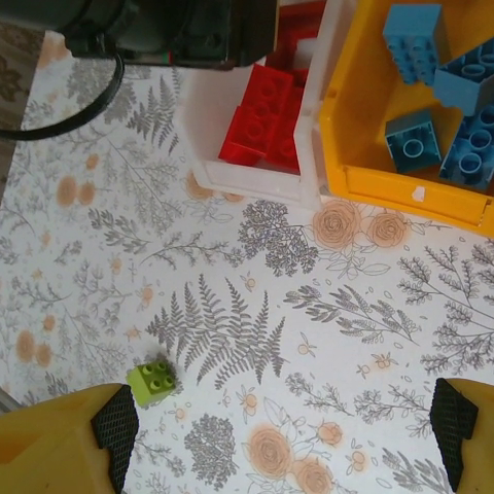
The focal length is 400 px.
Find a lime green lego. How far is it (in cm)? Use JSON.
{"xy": [150, 381], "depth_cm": 36.3}
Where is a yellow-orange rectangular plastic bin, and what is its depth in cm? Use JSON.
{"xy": [368, 95], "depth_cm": 27.4}
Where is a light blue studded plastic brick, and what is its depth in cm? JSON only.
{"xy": [414, 31], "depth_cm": 24.0}
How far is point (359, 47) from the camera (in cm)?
24.7
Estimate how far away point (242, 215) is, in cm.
36.6
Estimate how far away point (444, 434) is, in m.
0.09
